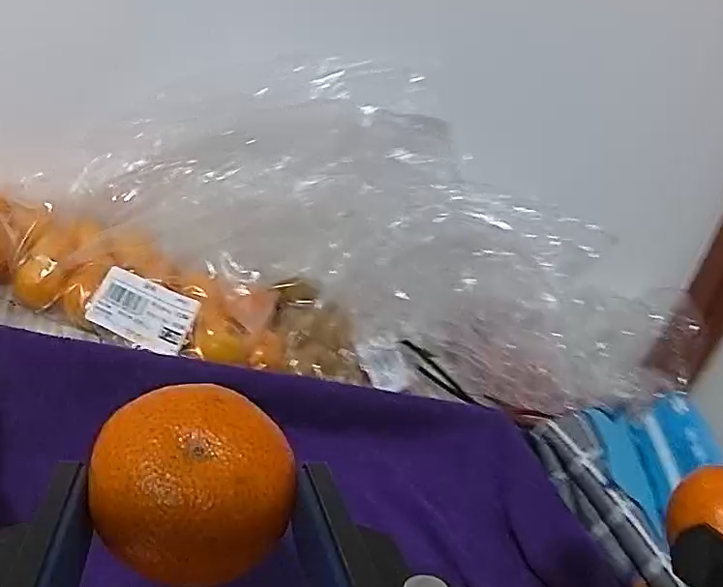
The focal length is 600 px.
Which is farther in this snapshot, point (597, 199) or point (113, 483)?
point (597, 199)

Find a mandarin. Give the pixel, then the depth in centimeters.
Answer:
(193, 484), 9.8 centimeters

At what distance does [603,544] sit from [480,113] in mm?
328

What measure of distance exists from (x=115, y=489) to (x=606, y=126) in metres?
0.543

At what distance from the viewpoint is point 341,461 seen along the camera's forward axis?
0.320 metres

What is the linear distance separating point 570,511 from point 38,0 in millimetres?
456

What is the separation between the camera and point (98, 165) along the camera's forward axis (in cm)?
34.9

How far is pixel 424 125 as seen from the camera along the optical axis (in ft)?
1.467

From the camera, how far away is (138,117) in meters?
0.363

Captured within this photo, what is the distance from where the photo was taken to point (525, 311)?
505 millimetres

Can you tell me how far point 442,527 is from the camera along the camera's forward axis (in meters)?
0.307

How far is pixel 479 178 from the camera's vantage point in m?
0.492

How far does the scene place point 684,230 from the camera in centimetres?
63.3

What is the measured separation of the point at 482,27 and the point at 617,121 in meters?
0.181

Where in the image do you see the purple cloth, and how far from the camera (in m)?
(444, 497), 0.337 m

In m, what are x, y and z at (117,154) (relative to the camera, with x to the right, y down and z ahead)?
(-0.156, -0.094, 0.359)

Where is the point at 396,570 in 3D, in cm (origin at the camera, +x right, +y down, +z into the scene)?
(0.7, 4.2, 8.6)

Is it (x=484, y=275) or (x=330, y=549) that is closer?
(x=330, y=549)

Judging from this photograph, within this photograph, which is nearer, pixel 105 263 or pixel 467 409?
pixel 105 263
